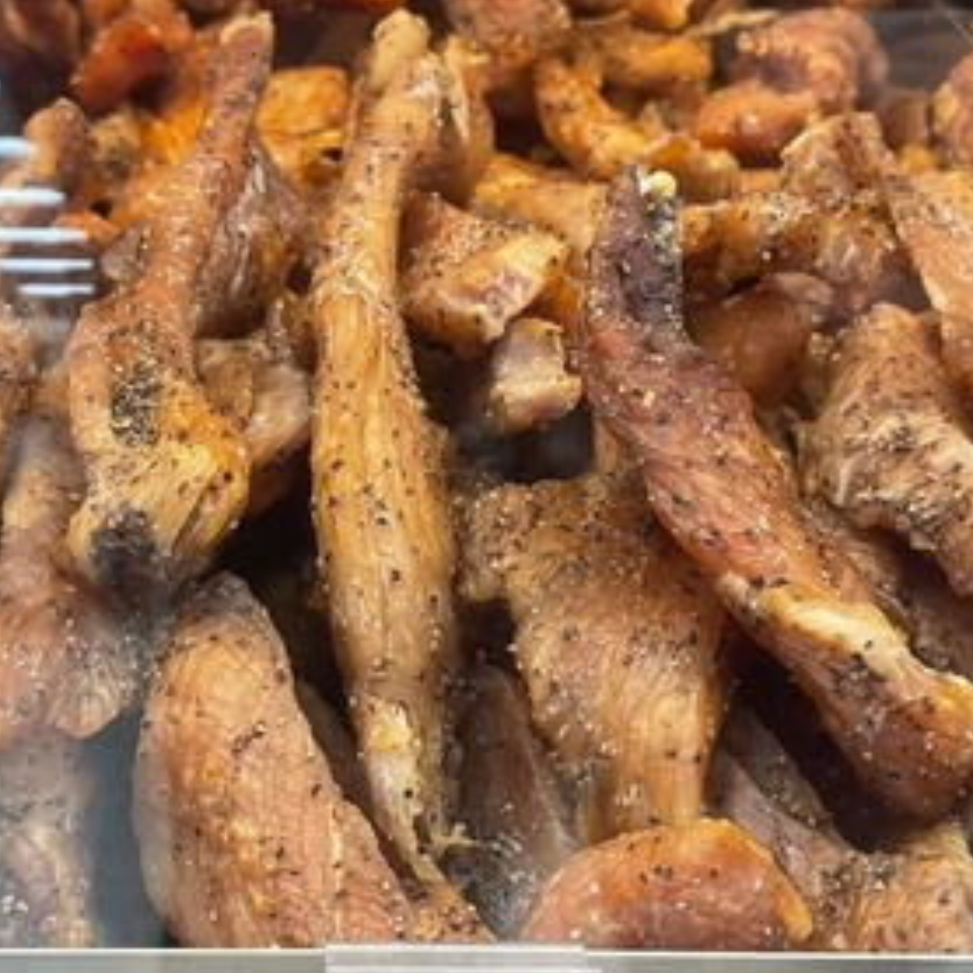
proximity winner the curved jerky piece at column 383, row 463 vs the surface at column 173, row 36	The curved jerky piece at column 383, row 463
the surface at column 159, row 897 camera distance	42.5 centimetres
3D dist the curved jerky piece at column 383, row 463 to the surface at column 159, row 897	8.8 centimetres
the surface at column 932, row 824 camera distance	44.4 centimetres
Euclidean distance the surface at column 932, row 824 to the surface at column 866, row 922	3.2 centimetres
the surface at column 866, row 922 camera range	41.9 centimetres
